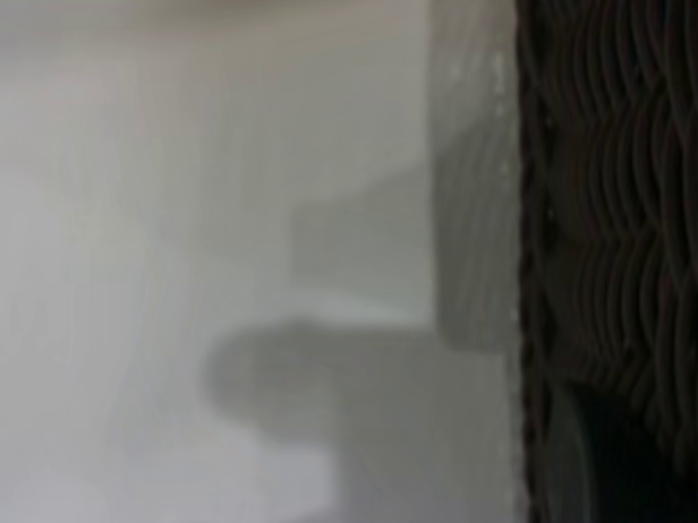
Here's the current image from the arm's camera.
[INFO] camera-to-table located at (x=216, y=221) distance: 0.219 metres
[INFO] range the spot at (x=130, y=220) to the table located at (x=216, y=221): 0.026 metres
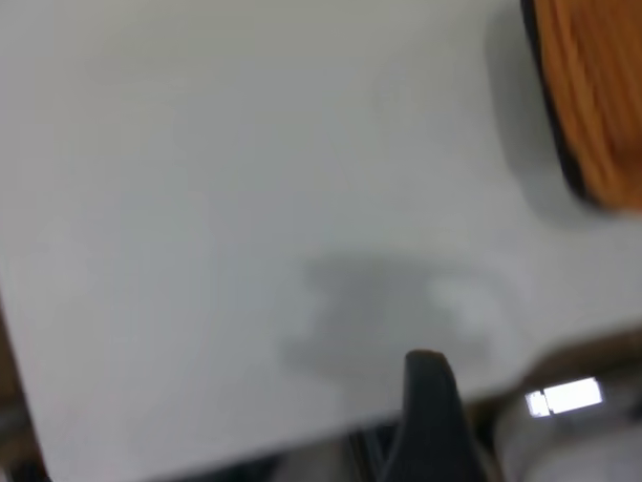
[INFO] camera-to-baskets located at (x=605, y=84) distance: 0.490 metres
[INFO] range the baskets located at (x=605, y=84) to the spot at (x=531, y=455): 0.298 metres
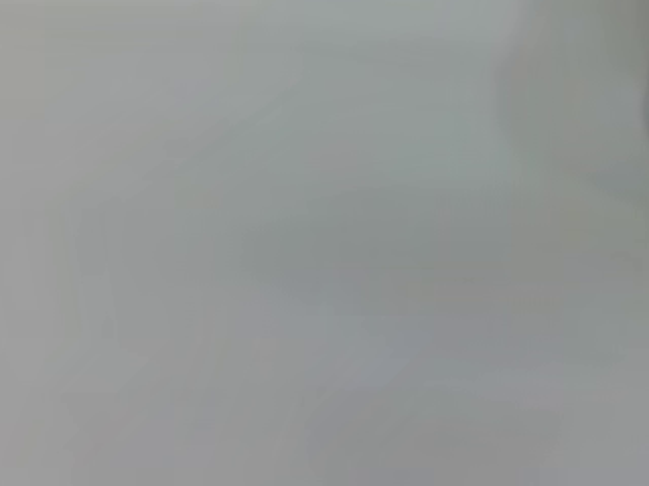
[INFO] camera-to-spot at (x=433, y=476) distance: 0.468 metres
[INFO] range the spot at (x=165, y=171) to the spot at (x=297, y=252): 0.067 metres
